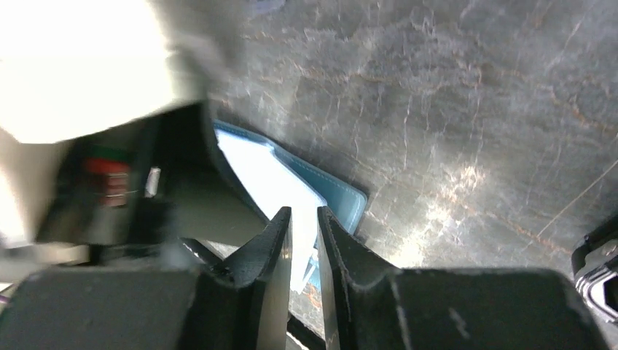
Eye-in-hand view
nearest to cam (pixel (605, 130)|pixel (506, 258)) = pixel (605, 130)
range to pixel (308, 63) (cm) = 18.8
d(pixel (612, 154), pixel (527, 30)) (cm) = 6.2
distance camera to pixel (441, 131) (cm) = 16.3
